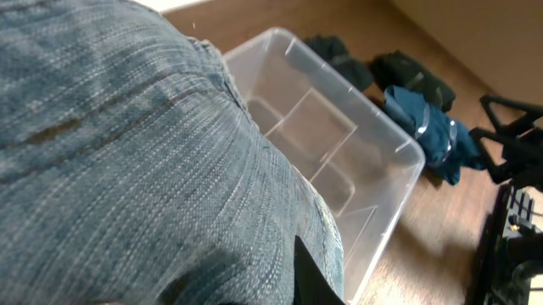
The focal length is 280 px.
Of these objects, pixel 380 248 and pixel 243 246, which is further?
pixel 380 248

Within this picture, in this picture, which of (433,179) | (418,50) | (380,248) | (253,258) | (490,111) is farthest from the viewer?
(418,50)

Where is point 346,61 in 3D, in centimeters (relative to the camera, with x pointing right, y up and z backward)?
(15.6, 19.7, -58.8)

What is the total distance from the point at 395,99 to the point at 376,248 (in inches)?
12.99

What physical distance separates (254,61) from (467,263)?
20.31 inches

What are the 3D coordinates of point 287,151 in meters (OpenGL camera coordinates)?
(0.023, 0.004, -0.468)

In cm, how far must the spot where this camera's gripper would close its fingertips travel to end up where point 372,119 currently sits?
35.4

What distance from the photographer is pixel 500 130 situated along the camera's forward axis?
1.401 feet

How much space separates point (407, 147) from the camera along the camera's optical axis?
15.45 inches

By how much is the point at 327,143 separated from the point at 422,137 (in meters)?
0.18

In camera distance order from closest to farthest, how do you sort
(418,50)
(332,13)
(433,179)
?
(433,179), (332,13), (418,50)

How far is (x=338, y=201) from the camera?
457 millimetres

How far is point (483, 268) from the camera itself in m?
0.49

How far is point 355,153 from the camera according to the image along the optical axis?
0.47 m

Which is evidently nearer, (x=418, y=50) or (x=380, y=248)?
(x=380, y=248)

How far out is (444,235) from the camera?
507 millimetres

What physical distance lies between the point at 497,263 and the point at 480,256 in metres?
0.04

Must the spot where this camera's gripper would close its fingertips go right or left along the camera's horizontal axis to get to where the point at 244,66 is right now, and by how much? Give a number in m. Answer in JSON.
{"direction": "left", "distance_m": 0.040}

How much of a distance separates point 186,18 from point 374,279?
57.2 centimetres

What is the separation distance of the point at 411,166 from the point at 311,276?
0.38m

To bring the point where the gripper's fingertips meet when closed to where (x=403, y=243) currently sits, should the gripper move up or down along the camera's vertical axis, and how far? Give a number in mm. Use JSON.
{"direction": "down", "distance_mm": 120}

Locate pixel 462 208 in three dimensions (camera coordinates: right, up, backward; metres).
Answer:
(0.387, -0.113, -0.558)

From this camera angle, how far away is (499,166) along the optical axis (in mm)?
372

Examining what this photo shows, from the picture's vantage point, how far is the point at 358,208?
1.508 feet

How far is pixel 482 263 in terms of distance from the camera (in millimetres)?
506

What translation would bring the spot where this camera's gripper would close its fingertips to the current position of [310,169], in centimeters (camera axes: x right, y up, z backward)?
(6.5, 0.6, -37.3)

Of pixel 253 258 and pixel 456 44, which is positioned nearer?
pixel 253 258
